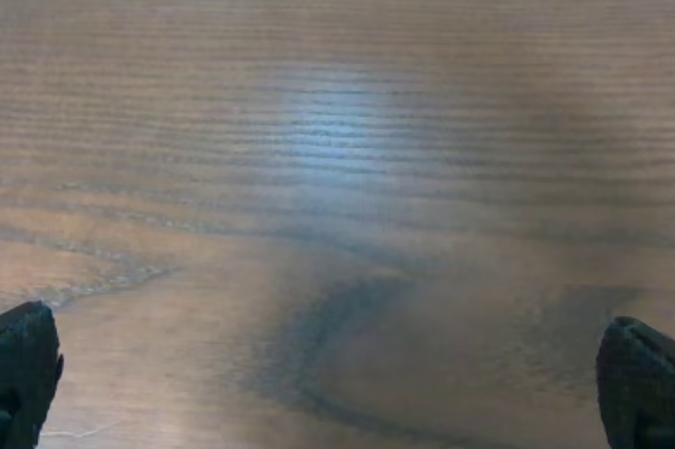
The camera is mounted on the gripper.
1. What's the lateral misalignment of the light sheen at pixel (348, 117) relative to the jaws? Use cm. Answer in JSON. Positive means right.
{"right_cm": 0.8}
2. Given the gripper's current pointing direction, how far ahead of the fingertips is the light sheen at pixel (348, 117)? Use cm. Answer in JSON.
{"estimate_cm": 13.8}
